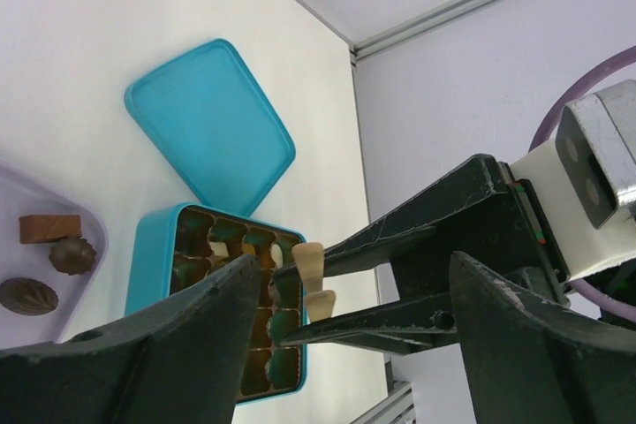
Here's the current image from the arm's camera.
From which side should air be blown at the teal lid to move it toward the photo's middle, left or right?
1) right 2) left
2)
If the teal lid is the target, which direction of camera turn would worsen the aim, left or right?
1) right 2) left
1)
